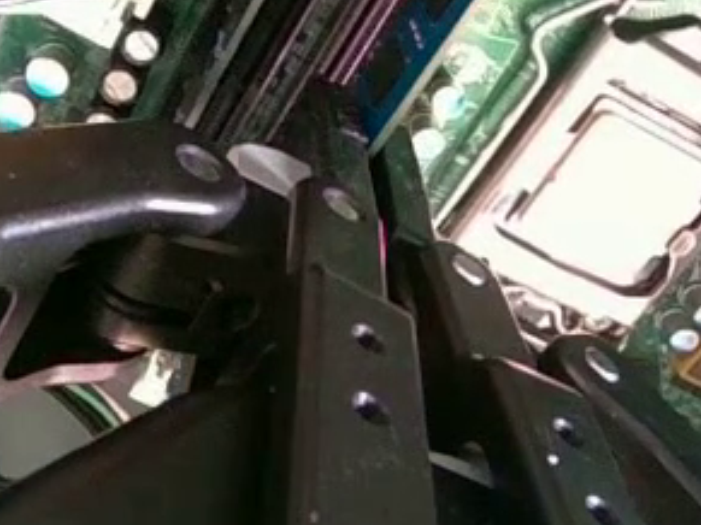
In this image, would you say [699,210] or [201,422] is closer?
[201,422]

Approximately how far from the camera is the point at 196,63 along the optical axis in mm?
164

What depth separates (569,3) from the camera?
172 mm

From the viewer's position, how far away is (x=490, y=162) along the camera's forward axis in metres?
0.187

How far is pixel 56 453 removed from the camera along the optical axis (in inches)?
9.36

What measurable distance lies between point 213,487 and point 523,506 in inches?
1.14

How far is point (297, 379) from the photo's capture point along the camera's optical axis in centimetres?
8.8

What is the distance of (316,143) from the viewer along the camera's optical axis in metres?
0.147

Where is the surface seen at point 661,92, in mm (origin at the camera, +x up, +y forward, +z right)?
(31, 178, 57)

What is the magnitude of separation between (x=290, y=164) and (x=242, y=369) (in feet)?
0.135

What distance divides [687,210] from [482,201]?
0.040m

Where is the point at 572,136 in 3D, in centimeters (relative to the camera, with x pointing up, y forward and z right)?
(2.4, 18.2, 4.1)

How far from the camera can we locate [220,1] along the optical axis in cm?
16.0

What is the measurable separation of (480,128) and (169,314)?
90 mm

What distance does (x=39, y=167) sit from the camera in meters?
0.098

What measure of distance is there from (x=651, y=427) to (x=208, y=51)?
0.310ft

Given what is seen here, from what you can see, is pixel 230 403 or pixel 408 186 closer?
pixel 230 403

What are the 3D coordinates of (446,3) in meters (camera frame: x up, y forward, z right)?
(0.042, 0.154, 0.015)

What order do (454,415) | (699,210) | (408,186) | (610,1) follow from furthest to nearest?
(699,210) > (610,1) > (408,186) > (454,415)

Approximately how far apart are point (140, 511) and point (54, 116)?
0.386 feet

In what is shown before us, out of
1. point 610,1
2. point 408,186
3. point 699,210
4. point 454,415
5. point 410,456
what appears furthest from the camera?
point 699,210

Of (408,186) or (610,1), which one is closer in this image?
(408,186)

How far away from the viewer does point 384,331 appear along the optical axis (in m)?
0.101
